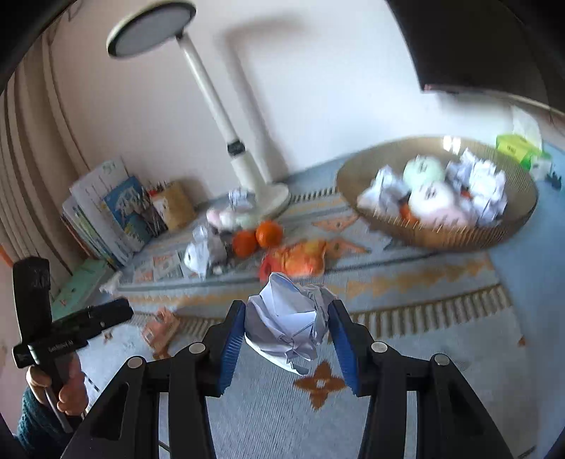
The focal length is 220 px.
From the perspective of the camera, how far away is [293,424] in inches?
4.96

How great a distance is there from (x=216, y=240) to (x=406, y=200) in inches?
10.03

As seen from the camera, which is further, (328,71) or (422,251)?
(328,71)

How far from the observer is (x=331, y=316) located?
0.337 feet

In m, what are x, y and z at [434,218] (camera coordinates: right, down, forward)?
(0.137, -0.028, 0.164)

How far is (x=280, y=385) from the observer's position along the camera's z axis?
158 mm

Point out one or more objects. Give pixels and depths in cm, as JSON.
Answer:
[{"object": "white desk lamp", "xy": [244, 155], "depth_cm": 39.9}, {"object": "woven basket", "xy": [441, 240], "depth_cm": 14.4}, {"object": "orange snack bag", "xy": [300, 258], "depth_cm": 24.2}, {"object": "crumpled white paper ball", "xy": [290, 320], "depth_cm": 10.3}]

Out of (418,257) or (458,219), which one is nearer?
(458,219)

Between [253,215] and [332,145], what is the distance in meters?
0.246

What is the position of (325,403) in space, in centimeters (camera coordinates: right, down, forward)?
(3.1, 11.6, 13.3)

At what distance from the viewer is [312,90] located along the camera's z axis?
347 mm

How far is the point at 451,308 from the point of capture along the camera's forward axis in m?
0.146

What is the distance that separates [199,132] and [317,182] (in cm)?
31.3

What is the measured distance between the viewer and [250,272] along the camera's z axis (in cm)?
29.1

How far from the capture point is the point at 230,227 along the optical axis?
33.6 centimetres

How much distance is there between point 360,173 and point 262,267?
7.66 inches

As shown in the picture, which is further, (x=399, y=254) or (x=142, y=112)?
(x=142, y=112)

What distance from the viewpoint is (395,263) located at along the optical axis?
0.212 meters
